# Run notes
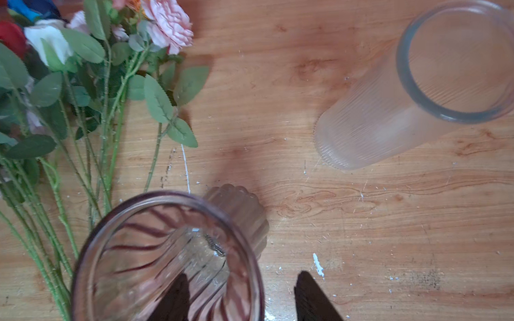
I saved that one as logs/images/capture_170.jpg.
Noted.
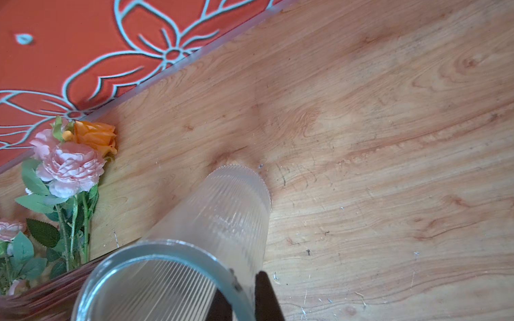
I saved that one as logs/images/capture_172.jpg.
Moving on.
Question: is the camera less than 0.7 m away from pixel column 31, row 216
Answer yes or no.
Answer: yes

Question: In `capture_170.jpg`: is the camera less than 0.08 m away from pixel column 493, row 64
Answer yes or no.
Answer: no

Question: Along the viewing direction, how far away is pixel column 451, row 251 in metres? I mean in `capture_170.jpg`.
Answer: 0.307 m

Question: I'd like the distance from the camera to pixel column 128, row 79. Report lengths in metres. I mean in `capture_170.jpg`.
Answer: 0.329 m

